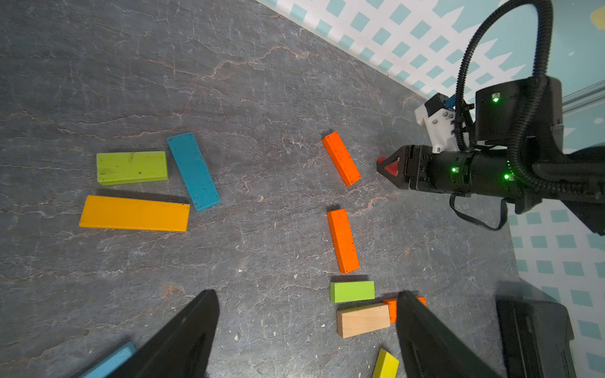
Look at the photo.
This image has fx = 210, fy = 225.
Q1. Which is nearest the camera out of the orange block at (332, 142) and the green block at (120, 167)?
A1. green block

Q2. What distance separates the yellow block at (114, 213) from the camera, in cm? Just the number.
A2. 21.1

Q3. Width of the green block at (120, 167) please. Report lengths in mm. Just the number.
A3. 31

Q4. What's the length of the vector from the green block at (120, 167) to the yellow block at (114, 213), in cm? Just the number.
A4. 4.6

